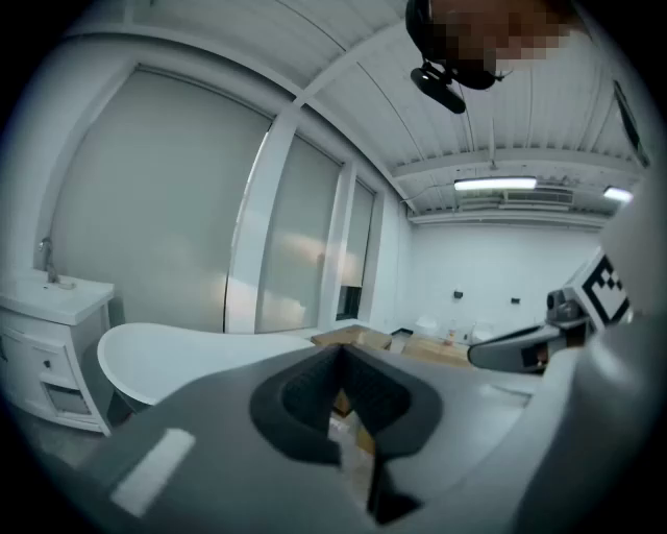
[request] Is the surface at x=482, y=257 nearer than 6m to the camera or not? (yes/no)
[reply] yes
[request] Say which is more distant from the camera: the surface at x=269, y=270 or the surface at x=304, y=262.
[reply] surface at x=304, y=262
[request] Depth to the surface at x=427, y=306, please. Measure in meters. Digits only.
[reply] 3.22
[request] Find the depth of the surface at x=396, y=347. Measure in meters. Digits only.
[reply] 2.39
[request] Depth to the surface at x=363, y=164, please. Measure in meters. Digits only.
[reply] 2.04
